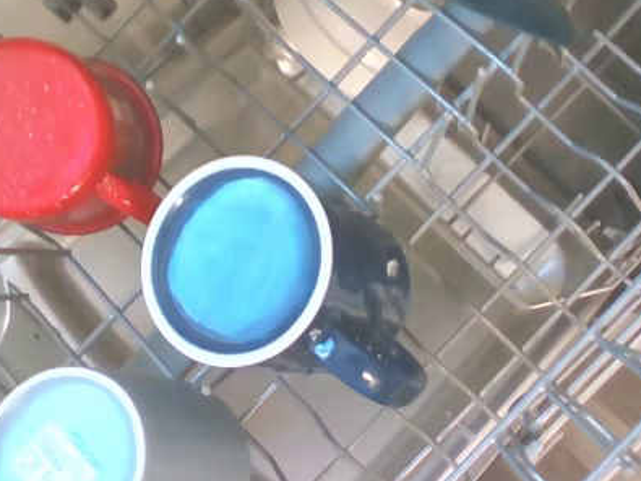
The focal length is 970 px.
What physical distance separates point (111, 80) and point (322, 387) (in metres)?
0.203

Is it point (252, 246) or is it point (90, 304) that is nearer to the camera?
point (252, 246)

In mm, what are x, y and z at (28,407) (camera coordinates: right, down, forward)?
(-113, 65, 385)

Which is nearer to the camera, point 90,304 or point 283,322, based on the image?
point 283,322

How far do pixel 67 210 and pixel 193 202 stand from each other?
0.066 m

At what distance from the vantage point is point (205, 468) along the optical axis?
416 mm

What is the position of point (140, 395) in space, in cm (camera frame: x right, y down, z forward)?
(-7.2, 6.2, 39.1)

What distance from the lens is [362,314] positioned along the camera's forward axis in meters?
0.401

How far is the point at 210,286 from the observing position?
38.6 centimetres

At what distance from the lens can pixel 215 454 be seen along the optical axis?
426 mm

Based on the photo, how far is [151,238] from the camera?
0.394 m

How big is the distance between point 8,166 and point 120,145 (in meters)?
0.047

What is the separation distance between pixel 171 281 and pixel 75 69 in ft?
0.331

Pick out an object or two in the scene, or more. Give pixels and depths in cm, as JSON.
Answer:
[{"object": "grey-blue mug", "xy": [106, 472], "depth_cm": 37.7}, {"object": "red mug", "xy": [41, 138], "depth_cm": 41.5}, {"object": "dark navy mug", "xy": [268, 277], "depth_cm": 37.8}]

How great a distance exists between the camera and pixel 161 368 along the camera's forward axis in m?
0.521

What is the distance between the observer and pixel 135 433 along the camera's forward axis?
1.239 ft

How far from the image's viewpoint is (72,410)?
38.2 cm
